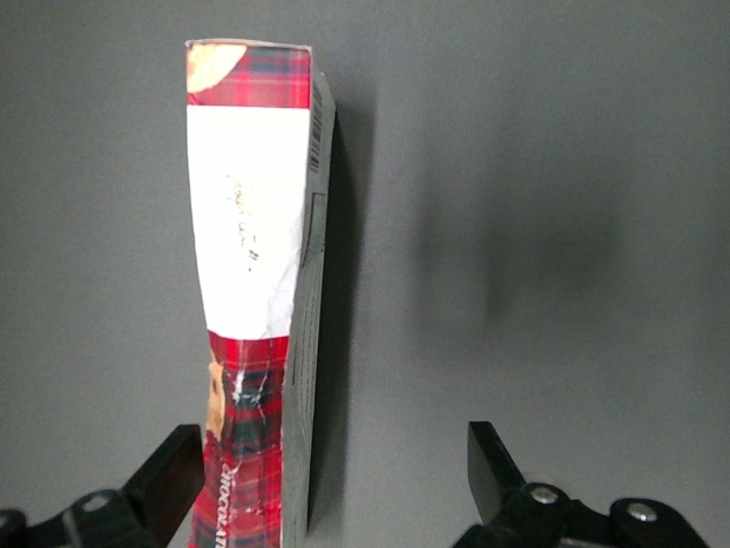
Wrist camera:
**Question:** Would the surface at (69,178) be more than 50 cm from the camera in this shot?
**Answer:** no

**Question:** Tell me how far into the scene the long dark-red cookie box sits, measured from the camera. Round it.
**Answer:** Looks like 15 cm.

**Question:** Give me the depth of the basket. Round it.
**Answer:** I'd need a view that shows the basket, and this one doesn't.

